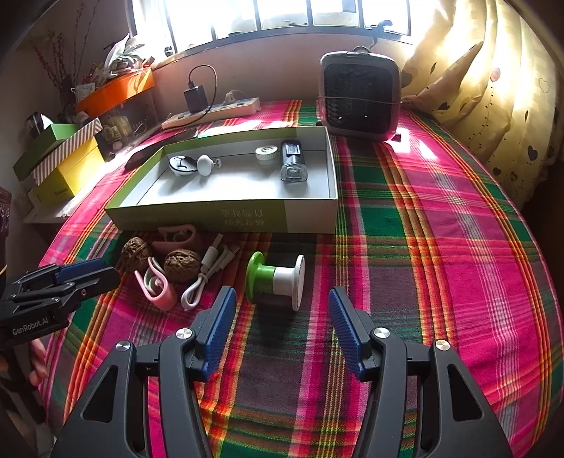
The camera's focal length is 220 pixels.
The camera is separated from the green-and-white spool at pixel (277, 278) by 12.3 centimetres.
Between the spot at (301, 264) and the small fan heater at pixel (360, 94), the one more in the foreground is the spot at (301, 264).
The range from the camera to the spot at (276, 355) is 11.5 centimetres.
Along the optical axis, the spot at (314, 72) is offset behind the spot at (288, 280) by 33.2 centimetres.
